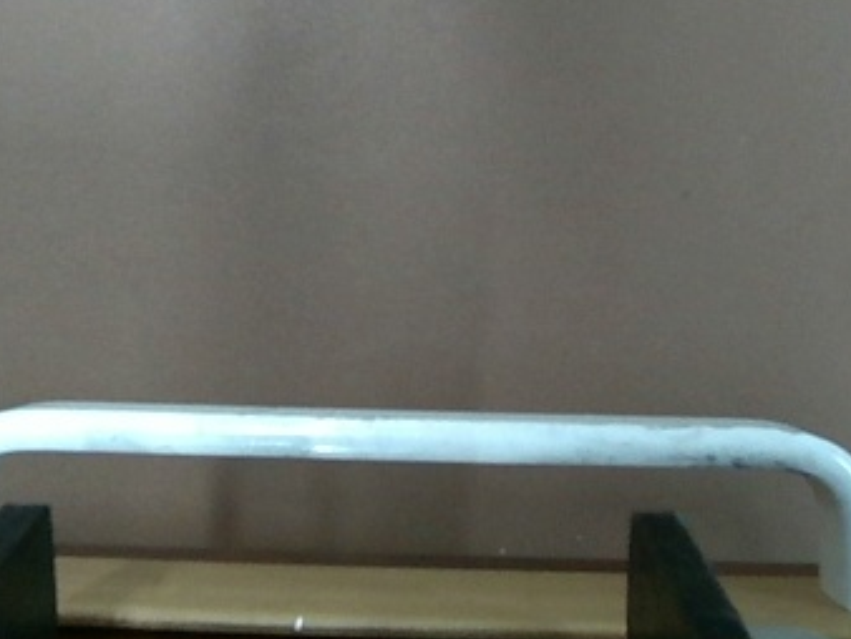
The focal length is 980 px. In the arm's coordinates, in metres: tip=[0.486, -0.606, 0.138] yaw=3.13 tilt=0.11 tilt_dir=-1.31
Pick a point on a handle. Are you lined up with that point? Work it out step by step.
Handle: pixel (396, 436)
Spot straight below the gripper: (387, 400)
Gap right in the image ≈ 0.009 m
Gap up in the image ≈ 0.019 m (measured parallel to the ground, though from here the point appears below the landing spot)
Image right, in the arm's axes = (cos(yaw), sin(yaw)) = (cos(3.13), sin(3.13)) = (-1.000, 0.012)
Image up, in the arm's axes = (-sin(yaw), cos(yaw)) = (-0.012, -1.000)
Move = gap right × image right + gap up × image up = 0.009 × (-1.000, 0.012) + 0.019 × (-0.012, -1.000) = (-0.009, -0.019) m
Goal = tip + move = (0.486, -0.606) + (-0.009, -0.019) = (0.477, -0.625) m
Distance to move = √((-0.009)² + (-0.019)²) = 0.021 m
Lined up (within 0.02 m)? 0.021 ≥ 0.02, so no
